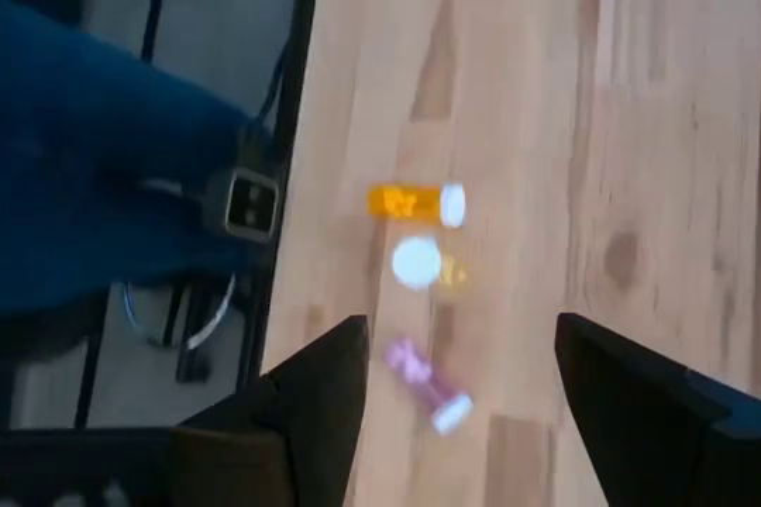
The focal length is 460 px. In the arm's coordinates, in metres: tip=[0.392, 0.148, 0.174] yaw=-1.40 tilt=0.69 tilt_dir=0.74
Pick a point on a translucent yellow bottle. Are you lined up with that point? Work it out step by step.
Translucent yellow bottle: at (434, 204)
Going straight down, the gripper lands at: (567, 341)
Offset right in the picture ≈ -0.077 m
Offset up in the picture ≈ 0.088 m
Picture right, in the arm's axes = (cos(yaw), sin(yaw)) = (cos(-1.40), sin(-1.40)) = (0.170, -0.985)
Picture up, in the arm's axes = (-sin(yaw), cos(yaw)) = (0.985, 0.170)
Move = offset right × picture right + offset up × picture up = -0.077 × (0.170, -0.985) + 0.088 × (0.985, 0.170) = (0.074, 0.091) m
Target = tip + move = (0.392, 0.148) + (0.074, 0.091) = (0.466, 0.239) m
Length of the move = √(0.074² + 0.091²) = 0.117 m
Lined up (within 0.02 m)? 0.117 ≥ 0.02, so no
